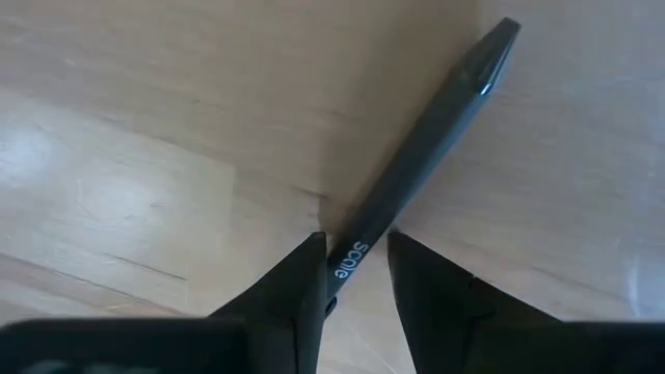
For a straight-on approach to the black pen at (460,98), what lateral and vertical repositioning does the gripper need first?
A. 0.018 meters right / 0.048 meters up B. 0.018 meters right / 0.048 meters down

A

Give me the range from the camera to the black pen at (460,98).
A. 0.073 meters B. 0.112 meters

A

